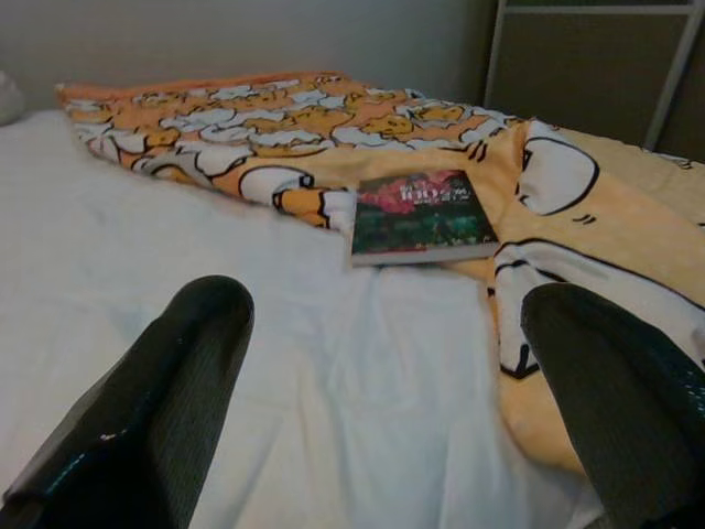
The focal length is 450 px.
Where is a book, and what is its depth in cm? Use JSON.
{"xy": [419, 215], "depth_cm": 48.3}
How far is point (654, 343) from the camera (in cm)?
7.1
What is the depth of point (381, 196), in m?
0.536
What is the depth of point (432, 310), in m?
0.385
